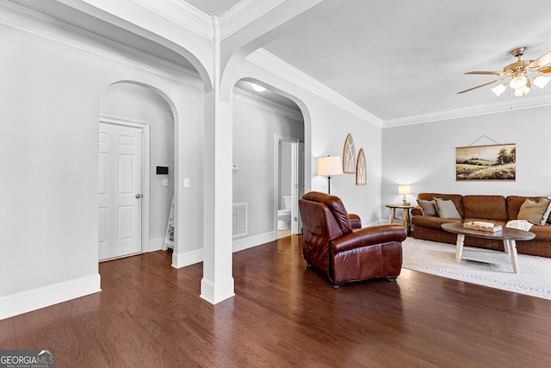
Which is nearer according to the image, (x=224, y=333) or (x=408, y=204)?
(x=224, y=333)

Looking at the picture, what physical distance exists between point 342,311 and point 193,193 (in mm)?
2315

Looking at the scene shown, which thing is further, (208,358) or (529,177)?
(529,177)

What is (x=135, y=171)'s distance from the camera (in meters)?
3.79

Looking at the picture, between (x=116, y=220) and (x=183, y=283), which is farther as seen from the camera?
(x=116, y=220)

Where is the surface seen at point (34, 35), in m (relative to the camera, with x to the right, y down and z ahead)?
(-2.10, -1.29, 2.23)

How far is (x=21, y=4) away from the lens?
210cm

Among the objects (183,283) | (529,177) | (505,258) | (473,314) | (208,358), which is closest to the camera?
(208,358)

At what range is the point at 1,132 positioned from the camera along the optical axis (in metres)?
2.09

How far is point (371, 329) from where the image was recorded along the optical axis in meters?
1.92

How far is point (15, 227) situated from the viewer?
214cm

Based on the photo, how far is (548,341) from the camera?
1.79 metres

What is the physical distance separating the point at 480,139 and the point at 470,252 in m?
2.72

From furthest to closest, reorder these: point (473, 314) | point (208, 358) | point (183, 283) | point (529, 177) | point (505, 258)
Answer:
point (529, 177), point (505, 258), point (183, 283), point (473, 314), point (208, 358)

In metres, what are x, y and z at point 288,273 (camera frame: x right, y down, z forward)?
(0.16, 1.07, 3.06)

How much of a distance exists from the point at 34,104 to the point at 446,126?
6.71 meters

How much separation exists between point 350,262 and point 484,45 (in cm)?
282

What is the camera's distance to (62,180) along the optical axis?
2389 mm

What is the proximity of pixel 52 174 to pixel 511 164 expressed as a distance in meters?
7.03

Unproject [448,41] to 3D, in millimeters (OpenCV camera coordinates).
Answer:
(1880, -1547, 2791)

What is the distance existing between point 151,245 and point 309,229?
8.07ft

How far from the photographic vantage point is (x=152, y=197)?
3.94 metres

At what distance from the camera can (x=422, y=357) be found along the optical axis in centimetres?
162
